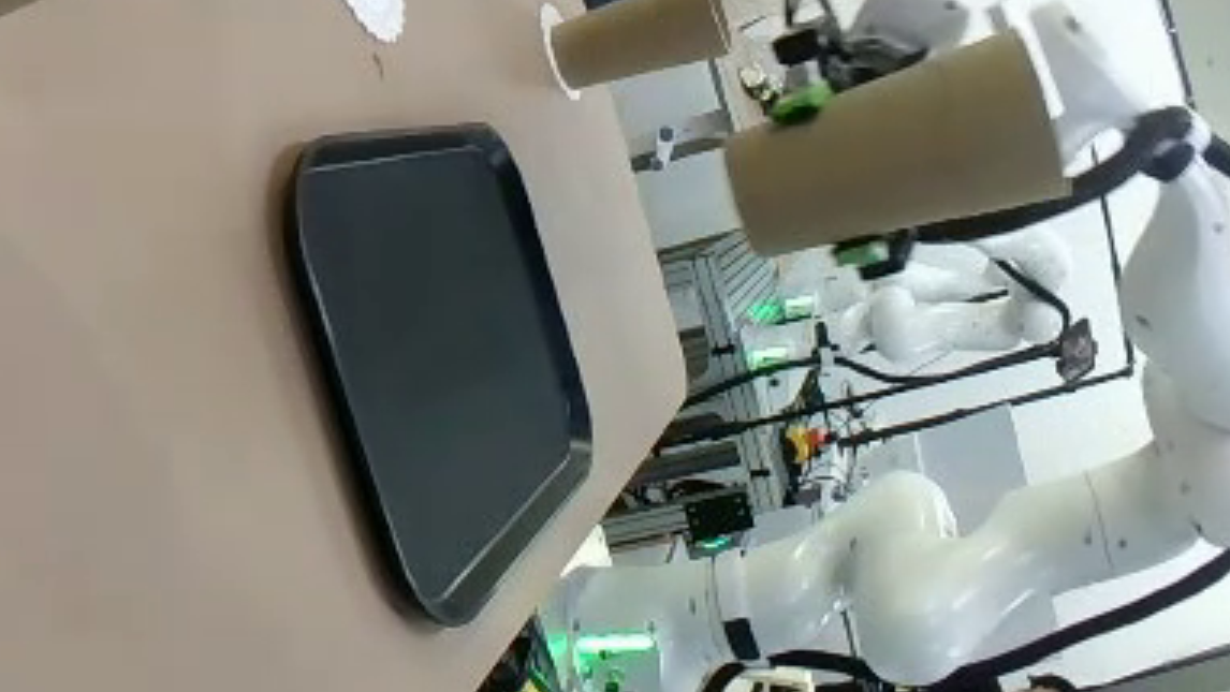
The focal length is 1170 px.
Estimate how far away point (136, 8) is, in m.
0.46
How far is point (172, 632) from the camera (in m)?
0.40
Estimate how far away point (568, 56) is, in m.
1.06
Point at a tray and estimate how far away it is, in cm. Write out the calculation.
Pixel: (413, 236)
Edges: (381, 133), (508, 565)
Apparent size = √((508 - 381)² + (565 - 133)²) = 450 px
Actual size ≈ 27.4 cm
Depth = focal length · actual size / apparent size = 1170 · 27.4 / 450 = 71.2 cm
